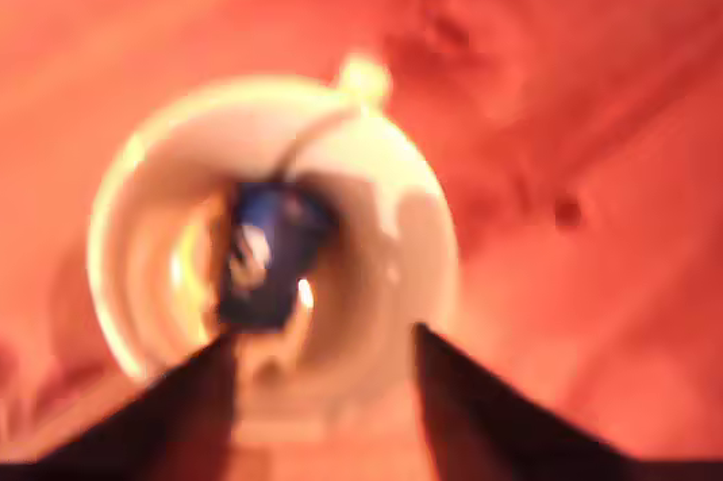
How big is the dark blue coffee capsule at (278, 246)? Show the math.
Actual size: about 4.6 cm
Opposite edges: (261, 331), (291, 185)
Size in pixels = sqrt((291 - 261)^2 + (331 - 185)^2) = 149 px
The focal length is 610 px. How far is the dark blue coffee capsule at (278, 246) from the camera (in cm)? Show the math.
Distance from the camera = focal length * actual size / size in pixels = 610 * 4.6 / 149 = 18.8 cm
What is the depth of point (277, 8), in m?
0.24
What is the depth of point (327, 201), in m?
0.18
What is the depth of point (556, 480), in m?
0.07
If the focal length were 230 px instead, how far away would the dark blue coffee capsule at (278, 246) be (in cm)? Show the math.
Distance from the camera = focal length * actual size / size in pixels = 230 * 4.6 / 149 = 7.1 cm
